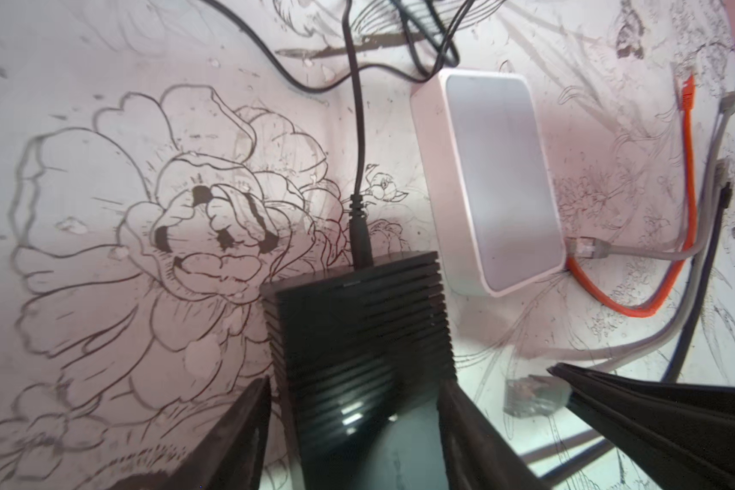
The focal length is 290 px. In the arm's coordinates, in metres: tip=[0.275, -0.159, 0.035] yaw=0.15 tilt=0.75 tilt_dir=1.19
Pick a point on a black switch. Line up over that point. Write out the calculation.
Black switch: pixel (360, 329)
Where the gripper would land: (351, 399)
Gap right in the picture ~ -0.001 m
Gap up in the picture ~ 0.022 m
Picture right, in the arm's axes = (cos(yaw), sin(yaw)) = (cos(0.15), sin(0.15)) = (0.989, 0.149)
Picture up, in the arm's axes = (-sin(yaw), cos(yaw)) = (-0.149, 0.989)
Move = gap right * picture right + gap up * picture up = -0.001 * (0.989, 0.149) + 0.022 * (-0.149, 0.989) = (-0.004, 0.022) m
Goal = tip + move = (0.275, -0.159) + (-0.004, 0.022) = (0.271, -0.137) m
Distance to move = sqrt((-0.004)**2 + 0.022**2) = 0.022 m
Lined up before moving (within 0.02 m)? 0.022 >= 0.02, so no
